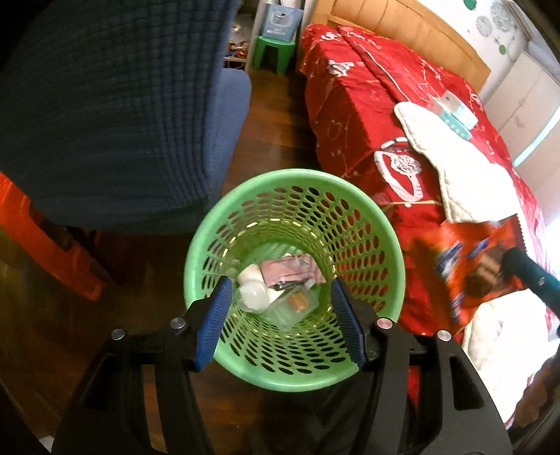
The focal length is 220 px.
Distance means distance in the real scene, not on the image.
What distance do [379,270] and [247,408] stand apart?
56.6 cm

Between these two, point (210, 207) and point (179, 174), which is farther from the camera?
point (210, 207)

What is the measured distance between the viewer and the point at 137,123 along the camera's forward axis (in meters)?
0.114

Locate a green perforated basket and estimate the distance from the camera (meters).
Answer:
(294, 175), 0.256 meters

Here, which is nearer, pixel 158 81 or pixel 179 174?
pixel 158 81

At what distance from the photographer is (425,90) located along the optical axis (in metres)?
0.635

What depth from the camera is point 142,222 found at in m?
0.250

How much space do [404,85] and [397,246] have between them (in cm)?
57.7

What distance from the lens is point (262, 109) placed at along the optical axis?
1068mm

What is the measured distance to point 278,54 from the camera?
1.154 meters

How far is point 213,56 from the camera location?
0.087 metres

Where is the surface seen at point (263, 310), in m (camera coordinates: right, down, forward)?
(-0.035, 0.158, 0.380)

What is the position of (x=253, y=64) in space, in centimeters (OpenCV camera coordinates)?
(-20.2, -115.9, 122.6)

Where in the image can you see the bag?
(469, 259)

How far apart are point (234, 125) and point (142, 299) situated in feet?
1.823

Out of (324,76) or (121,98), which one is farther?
(324,76)

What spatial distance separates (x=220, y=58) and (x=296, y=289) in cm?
39.6

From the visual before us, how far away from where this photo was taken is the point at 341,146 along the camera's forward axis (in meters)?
0.534

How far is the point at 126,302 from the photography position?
0.507 meters
